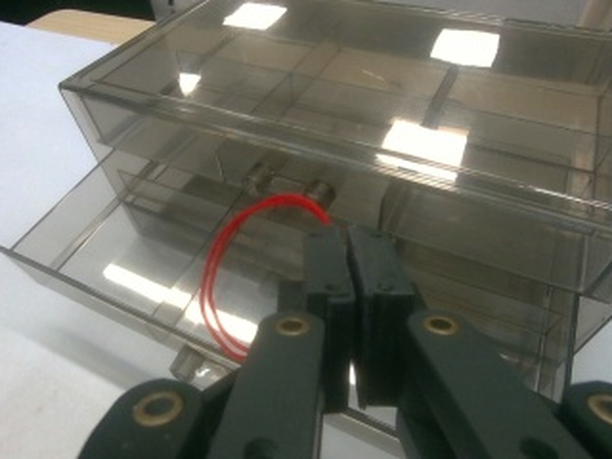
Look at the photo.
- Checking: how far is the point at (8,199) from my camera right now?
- The camera is 11.4 in from the point at (8,199).
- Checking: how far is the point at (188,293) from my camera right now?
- The camera is 9.2 in from the point at (188,293).
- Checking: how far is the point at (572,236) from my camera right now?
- The camera is 4.9 in from the point at (572,236).
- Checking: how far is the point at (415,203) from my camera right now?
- The camera is 5.6 in from the point at (415,203).
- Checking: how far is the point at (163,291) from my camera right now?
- The camera is 9.2 in from the point at (163,291).
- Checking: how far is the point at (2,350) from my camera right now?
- The camera is 8.5 in from the point at (2,350).
